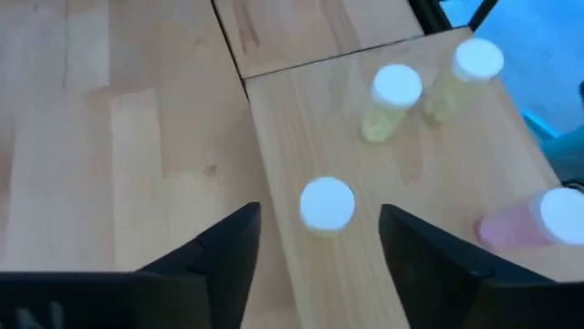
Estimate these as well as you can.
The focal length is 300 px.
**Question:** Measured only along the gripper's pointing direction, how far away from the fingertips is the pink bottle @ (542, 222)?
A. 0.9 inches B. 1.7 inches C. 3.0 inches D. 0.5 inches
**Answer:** A

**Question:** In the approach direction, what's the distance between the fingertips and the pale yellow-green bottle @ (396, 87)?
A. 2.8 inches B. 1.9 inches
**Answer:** A

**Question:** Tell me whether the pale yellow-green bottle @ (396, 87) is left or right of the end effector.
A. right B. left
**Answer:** A

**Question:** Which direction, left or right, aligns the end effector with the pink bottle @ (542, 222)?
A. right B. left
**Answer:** A

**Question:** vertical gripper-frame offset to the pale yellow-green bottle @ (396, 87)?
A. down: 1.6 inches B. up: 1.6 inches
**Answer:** B

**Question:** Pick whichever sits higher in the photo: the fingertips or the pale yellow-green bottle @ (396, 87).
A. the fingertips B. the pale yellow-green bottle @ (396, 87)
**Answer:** B

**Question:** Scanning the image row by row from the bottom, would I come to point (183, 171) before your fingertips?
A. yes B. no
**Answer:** B

